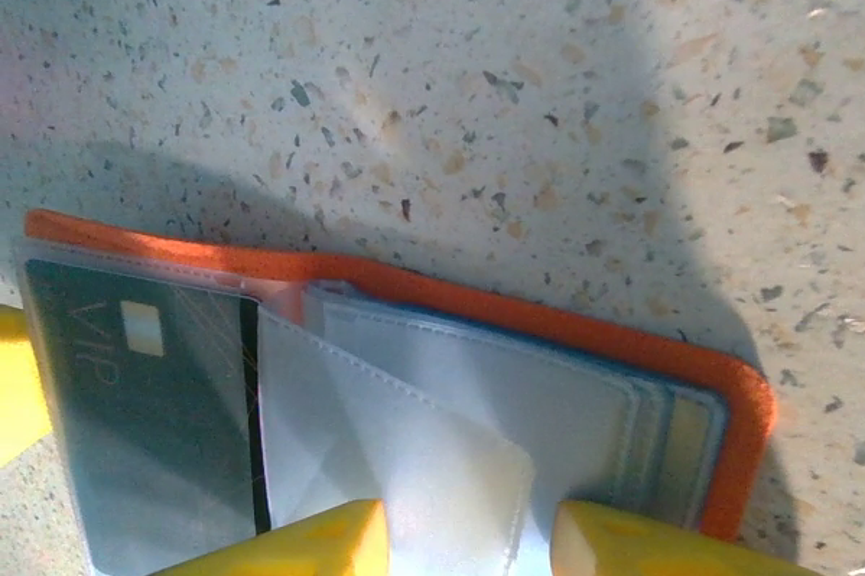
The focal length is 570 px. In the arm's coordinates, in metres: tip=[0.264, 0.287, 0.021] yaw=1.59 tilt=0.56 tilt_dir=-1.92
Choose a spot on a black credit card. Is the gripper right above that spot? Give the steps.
Black credit card: at (146, 360)
Going straight down, the gripper lands at: (472, 529)
Gap right in the picture ≈ -0.070 m
Gap up in the picture ≈ 0.021 m
Picture right, in the arm's axes = (cos(yaw), sin(yaw)) = (cos(1.59), sin(1.59)) = (-0.019, 1.000)
Picture up, in the arm's axes = (-sin(yaw), cos(yaw)) = (-1.000, -0.019)
Move = gap right · picture right + gap up · picture up = -0.070 · (-0.019, 1.000) + 0.021 · (-1.000, -0.019) = (-0.020, -0.070) m
New position = tip + move = (0.264, 0.287) + (-0.020, -0.070) = (0.244, 0.217) m
Distance to move = √((-0.020)² + (-0.070)²) = 0.073 m
Lined up (within 0.02 m)? 0.073 ≥ 0.02, so no
